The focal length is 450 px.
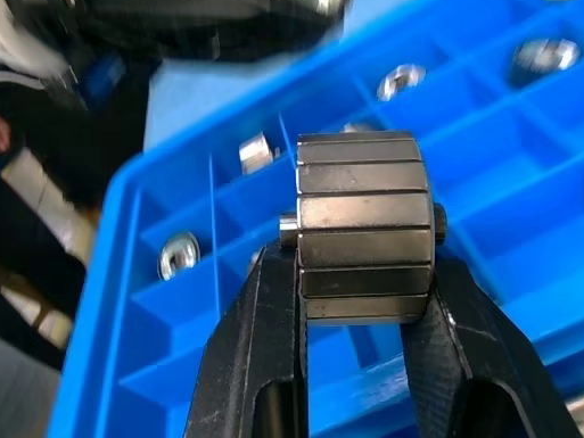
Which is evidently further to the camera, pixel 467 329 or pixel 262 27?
pixel 262 27

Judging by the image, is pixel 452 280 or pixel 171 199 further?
pixel 171 199

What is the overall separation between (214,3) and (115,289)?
16.4 centimetres

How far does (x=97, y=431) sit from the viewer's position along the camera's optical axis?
171 millimetres

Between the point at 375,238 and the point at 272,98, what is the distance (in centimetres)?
21.3

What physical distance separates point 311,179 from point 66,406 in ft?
0.49

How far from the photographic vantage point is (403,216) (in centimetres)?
7.7

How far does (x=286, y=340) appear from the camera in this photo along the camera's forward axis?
0.216 feet

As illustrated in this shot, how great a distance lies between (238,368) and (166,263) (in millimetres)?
187

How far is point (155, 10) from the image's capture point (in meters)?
0.11

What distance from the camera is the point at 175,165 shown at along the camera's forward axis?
0.29 m

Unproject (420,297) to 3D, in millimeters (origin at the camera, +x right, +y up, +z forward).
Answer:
(22, -14, 78)

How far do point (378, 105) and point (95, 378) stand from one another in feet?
0.61

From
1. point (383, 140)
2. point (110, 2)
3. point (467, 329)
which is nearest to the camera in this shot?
point (467, 329)

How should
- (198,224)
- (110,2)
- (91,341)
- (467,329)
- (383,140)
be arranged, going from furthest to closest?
(198,224)
(91,341)
(110,2)
(383,140)
(467,329)

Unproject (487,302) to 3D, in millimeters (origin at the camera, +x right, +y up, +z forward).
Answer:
(32, -14, 73)

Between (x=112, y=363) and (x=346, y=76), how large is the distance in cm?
20.2

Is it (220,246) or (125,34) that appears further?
(220,246)

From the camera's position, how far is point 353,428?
124mm

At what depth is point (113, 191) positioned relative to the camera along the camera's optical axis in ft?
0.92

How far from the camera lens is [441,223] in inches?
3.24

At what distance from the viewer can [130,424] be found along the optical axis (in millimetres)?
181

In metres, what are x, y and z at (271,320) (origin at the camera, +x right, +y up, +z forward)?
(-0.003, -0.015, 0.069)
